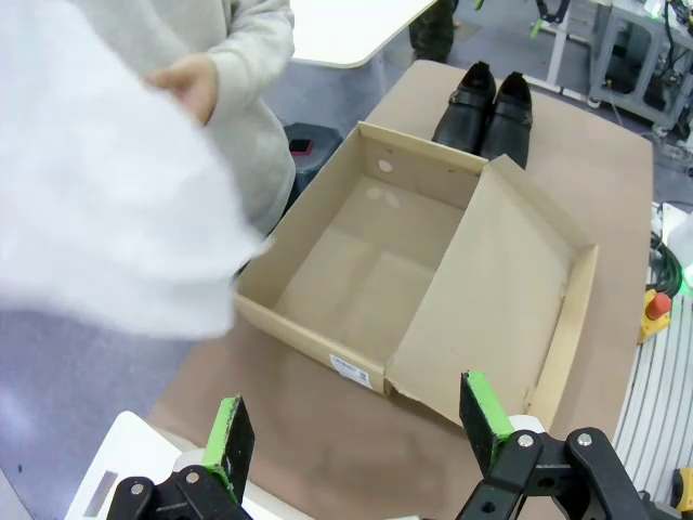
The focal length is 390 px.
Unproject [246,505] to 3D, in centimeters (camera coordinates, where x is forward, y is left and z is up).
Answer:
(31.1, 9.3, -22.2)

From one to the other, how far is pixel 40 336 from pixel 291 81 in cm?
216.2

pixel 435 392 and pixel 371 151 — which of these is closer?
pixel 435 392

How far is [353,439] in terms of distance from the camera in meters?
0.467

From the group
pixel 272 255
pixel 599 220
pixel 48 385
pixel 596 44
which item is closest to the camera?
pixel 272 255

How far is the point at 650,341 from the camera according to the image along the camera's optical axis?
0.569 m

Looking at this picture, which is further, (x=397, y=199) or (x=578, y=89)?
(x=578, y=89)

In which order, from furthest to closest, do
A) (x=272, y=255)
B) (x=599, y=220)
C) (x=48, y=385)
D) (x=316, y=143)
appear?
(x=48, y=385)
(x=316, y=143)
(x=599, y=220)
(x=272, y=255)

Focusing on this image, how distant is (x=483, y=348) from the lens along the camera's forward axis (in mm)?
436

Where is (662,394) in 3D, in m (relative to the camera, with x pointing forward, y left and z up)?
(0.523, -0.575, -0.234)

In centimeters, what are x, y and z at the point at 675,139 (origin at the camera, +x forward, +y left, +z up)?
(178.4, -210.2, 81.2)

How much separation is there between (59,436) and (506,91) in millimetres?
2181

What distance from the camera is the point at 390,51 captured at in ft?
7.603

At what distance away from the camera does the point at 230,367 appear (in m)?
0.534

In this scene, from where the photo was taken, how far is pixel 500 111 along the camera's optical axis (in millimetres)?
625

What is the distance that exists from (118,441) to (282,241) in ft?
1.086

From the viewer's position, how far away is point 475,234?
18.24 inches

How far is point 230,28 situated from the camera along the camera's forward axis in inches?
18.41

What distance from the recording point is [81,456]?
1357 mm

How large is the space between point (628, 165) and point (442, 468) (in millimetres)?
681

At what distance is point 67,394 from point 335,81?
2.321 metres

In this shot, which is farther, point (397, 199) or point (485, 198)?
point (397, 199)

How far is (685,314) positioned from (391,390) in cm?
65.1
